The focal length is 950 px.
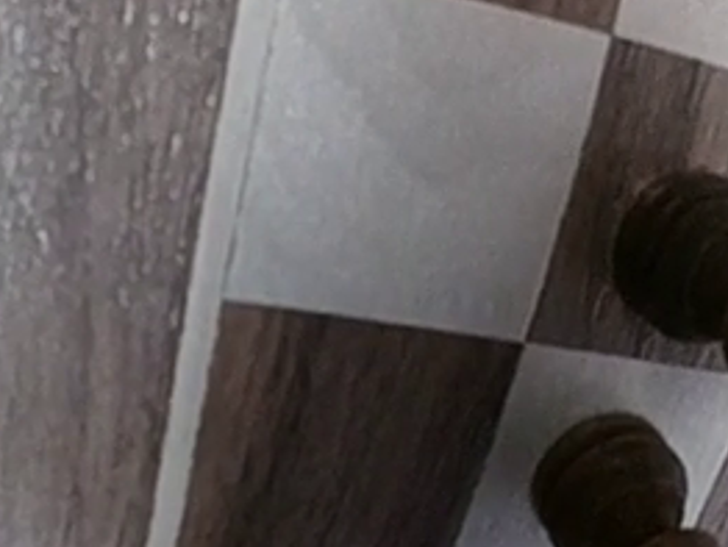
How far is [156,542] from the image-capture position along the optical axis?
0.09m

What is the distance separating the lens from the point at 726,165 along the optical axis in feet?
0.29

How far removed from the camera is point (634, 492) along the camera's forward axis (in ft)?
0.29

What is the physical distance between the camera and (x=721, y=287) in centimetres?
7.8

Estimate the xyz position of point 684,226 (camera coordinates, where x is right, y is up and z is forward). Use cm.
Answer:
(2.9, 0.5, 8.2)

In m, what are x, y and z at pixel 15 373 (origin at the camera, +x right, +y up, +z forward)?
(-0.032, -0.009, 0.082)

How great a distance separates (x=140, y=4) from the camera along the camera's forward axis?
7.3cm

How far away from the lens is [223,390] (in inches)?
3.44

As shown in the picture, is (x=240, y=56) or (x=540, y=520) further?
(x=540, y=520)

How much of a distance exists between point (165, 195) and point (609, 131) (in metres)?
0.04

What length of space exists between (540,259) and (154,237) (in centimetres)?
3.6

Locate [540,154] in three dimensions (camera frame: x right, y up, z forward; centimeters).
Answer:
(1.6, 1.1, 8.4)

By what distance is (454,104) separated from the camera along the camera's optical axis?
81mm

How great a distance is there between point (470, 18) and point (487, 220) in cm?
1.8

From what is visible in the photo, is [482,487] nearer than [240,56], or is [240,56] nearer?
[240,56]

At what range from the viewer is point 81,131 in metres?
0.08

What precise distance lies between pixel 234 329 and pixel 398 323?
0.050ft

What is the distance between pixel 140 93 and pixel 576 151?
0.04 metres

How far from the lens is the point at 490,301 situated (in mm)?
89
